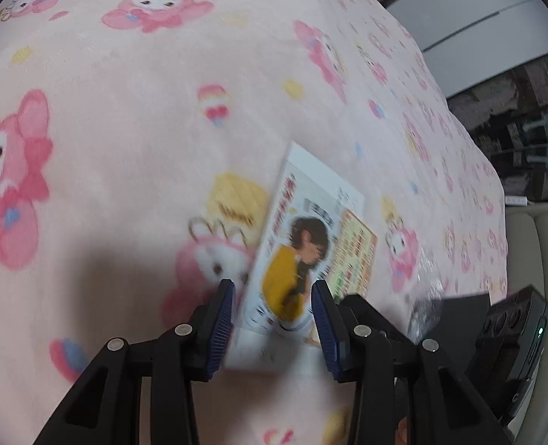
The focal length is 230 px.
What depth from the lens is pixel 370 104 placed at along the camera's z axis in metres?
0.25

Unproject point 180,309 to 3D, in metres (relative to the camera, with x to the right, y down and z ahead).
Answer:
(-0.046, 0.043, 0.105)

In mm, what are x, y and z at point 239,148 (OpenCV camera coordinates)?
(-21, -45, 136)

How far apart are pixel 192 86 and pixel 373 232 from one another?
7.42 inches

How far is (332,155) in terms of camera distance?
0.586 ft

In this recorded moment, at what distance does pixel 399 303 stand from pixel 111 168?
27.7 cm

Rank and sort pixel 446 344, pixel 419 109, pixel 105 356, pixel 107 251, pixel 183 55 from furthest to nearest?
pixel 419 109, pixel 446 344, pixel 183 55, pixel 107 251, pixel 105 356

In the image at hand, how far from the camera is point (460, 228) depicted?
1.335 feet

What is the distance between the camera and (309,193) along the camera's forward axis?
6.39 inches

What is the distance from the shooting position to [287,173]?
0.504 feet

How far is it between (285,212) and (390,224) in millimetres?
141

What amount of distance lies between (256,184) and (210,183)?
29 mm

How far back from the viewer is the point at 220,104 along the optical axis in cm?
13.0

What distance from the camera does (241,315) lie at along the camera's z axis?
0.12m

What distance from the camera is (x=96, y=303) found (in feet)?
0.27

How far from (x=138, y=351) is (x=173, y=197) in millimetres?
76

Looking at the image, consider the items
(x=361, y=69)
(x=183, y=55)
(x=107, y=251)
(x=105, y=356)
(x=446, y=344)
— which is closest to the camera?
(x=105, y=356)

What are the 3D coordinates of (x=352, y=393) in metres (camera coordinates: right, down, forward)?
(0.070, 0.150, 0.158)

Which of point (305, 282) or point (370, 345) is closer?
point (370, 345)

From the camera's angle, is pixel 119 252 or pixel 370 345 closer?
pixel 370 345

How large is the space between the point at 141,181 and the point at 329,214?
0.13 metres

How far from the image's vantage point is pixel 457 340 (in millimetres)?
183
